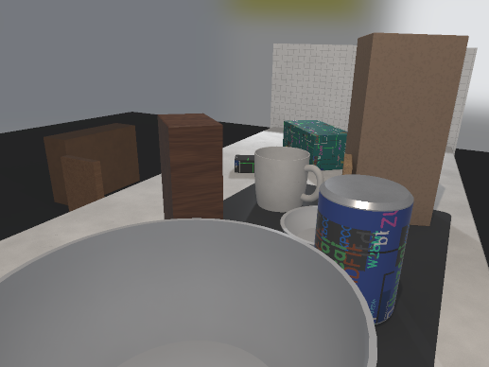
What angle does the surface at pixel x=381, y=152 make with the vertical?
0°

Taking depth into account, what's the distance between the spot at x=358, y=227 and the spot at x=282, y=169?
0.23 metres

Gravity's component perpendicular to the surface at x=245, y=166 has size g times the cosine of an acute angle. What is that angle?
90°

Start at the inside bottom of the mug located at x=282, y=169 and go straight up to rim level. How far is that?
0.07 metres

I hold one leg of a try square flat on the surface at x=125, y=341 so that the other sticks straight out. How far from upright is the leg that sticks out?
59°

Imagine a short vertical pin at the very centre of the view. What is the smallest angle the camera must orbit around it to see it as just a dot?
70°

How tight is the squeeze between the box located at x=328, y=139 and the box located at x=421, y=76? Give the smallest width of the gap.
0.12 metres

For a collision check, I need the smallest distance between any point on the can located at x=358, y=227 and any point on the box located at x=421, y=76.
0.14 metres

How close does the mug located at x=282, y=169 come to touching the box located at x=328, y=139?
0.14 metres

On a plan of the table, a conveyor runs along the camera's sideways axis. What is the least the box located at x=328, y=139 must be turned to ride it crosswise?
15°

